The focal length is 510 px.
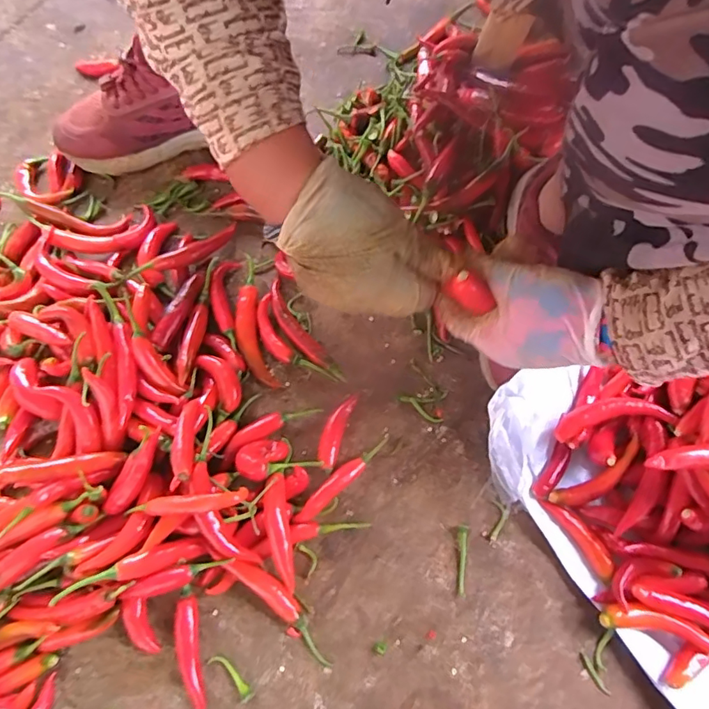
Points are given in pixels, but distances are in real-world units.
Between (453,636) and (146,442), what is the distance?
0.302 meters

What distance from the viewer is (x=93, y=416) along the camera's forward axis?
0.450 m

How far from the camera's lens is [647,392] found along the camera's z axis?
1.409 feet

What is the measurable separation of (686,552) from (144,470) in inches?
17.61

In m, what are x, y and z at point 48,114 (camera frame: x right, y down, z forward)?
(-0.377, -0.296, 0.651)

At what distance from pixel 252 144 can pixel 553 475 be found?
1.167 ft

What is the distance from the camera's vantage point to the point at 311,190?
299 millimetres

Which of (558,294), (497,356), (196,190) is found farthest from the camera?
(196,190)

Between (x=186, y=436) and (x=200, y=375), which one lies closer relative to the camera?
(x=186, y=436)

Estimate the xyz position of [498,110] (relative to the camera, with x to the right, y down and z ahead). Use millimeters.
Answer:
(147, -247, 514)

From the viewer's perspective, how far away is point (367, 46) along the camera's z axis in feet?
2.149

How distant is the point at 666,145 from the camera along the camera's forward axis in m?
0.180

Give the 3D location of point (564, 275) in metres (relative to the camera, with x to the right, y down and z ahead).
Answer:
(0.130, -0.049, 0.307)

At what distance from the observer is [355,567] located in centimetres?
43.2

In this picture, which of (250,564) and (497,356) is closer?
(497,356)

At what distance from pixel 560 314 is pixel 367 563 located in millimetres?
268

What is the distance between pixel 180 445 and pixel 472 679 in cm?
30.3

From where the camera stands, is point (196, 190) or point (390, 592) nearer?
point (390, 592)

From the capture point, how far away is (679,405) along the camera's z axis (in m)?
0.409

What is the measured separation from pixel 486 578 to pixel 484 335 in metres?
0.223

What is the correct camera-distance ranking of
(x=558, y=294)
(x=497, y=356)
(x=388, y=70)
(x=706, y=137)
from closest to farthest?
(x=706, y=137) < (x=558, y=294) < (x=497, y=356) < (x=388, y=70)

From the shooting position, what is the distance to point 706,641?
37.4 centimetres

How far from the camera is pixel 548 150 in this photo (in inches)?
20.18
